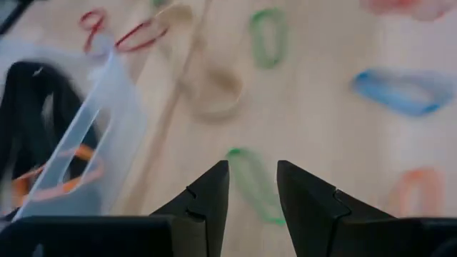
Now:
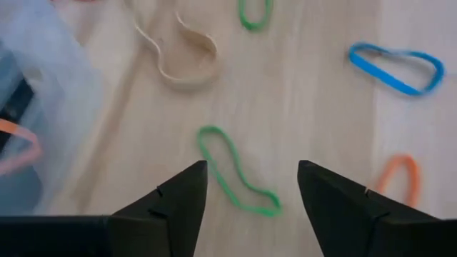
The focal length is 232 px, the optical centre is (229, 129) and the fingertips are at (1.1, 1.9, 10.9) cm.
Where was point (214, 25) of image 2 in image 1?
[237, 64]
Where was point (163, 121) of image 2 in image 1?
[198, 146]
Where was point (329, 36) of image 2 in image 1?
[336, 67]
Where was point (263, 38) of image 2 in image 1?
[278, 72]
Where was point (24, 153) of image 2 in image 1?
[93, 172]
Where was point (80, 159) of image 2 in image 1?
[130, 179]
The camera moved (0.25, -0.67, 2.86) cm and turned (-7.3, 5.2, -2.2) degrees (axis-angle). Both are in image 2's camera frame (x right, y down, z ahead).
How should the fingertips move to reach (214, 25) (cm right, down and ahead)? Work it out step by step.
Match in image 1: (237, 64)
Lens distortion: small
With the camera's turn undone = (237, 64) rotated by (7.3, -5.2, 2.2) degrees = (219, 31)
Parallax in y = 31 - 25 = 6 px, too small to triangulate
Estimated depth ≈ 19.3 cm
Right of the camera = (x - centre x) × depth / focal length = (214 - 229) × 19.3 / 232 = -1.2 cm
Down from the camera = (y - centre y) × depth / focal length = (25 - 129) × 19.3 / 232 = -8.7 cm
Offset = (right, down, depth) - fingertips = (-1.2, -8.7, 19.3) - (1.1, 1.9, 10.9) = (-2.3, -10.6, 8.4) cm
Would closing now pinch that exact spot? no
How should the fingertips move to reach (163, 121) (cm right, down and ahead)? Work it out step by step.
Match in image 1: (198, 146)
Lens distortion: small
With the camera's turn undone = (198, 146) rotated by (7.3, -5.2, 2.2) degrees = (176, 115)
Parallax in x = 176 - 163 = 13 px
Pixels from centre = 176 - 229 = -53 px
Depth = (focal length × move right - pixels from centre × move ahead) / parallax = (232 × 0.25 - (-53) × 2.86) / 13 = (58 - (-151.58)) / 13 = 209.58 / 13 = 16.1 cm
Right of the camera = (x - centre x) × depth / focal length = (163 - 229) × 16.1 / 232 = -4.6 cm
Down from the camera = (y - centre y) × depth / focal length = (121 - 129) × 16.1 / 232 = -0.6 cm
Offset = (right, down, depth) - fingertips = (-4.6, -0.6, 16.1) - (1.1, 1.9, 10.9) = (-5.7, -2.5, 5.2) cm
Would closing now pinch that exact spot? no
